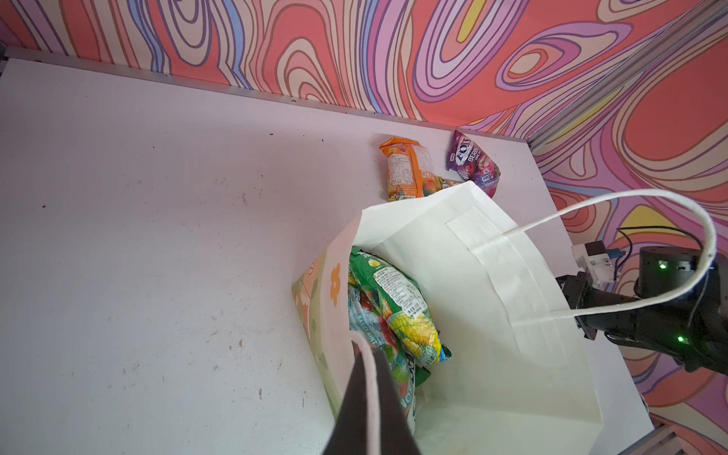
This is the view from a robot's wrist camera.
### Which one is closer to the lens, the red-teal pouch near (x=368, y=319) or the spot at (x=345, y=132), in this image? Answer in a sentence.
Weighing the red-teal pouch near (x=368, y=319) against the spot at (x=345, y=132) for camera distance, the nearer is the red-teal pouch near (x=368, y=319).

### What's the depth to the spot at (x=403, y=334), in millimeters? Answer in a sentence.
In this image, the depth of the spot at (x=403, y=334) is roughly 274 millimeters.

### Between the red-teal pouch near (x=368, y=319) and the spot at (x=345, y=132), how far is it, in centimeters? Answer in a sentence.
The Euclidean distance from the spot at (x=345, y=132) to the red-teal pouch near (x=368, y=319) measures 38.8 centimeters.

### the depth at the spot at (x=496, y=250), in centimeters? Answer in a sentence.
The z-distance from the camera to the spot at (x=496, y=250) is 24.4 centimeters.

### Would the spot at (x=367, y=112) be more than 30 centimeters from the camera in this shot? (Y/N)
Y

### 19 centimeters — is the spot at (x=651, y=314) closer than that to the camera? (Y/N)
N

